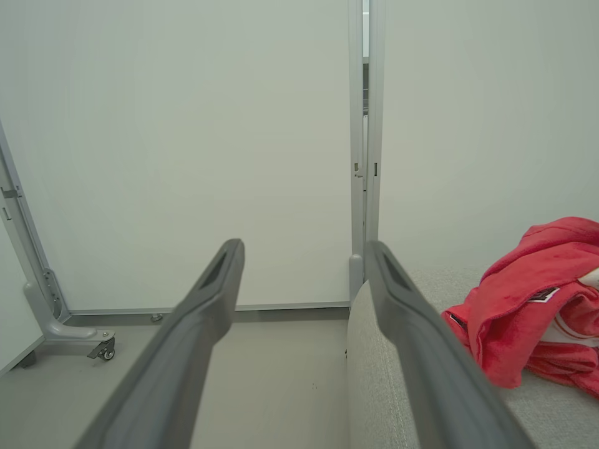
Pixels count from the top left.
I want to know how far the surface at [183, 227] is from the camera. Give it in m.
0.875
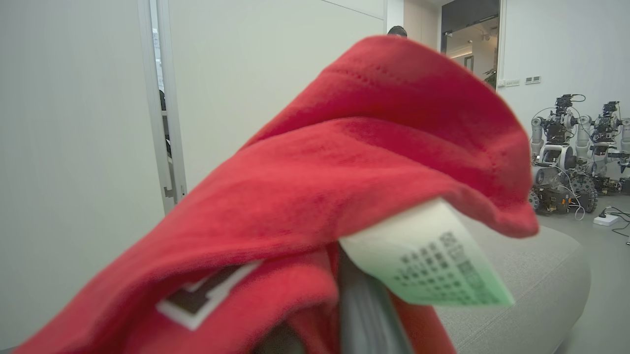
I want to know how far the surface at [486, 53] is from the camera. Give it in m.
3.472
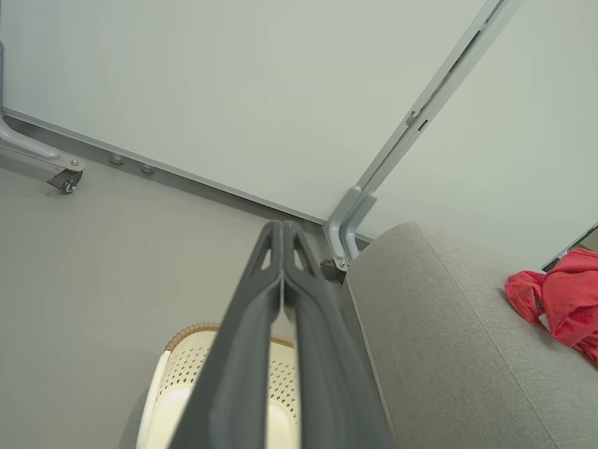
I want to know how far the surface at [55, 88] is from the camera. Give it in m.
0.642
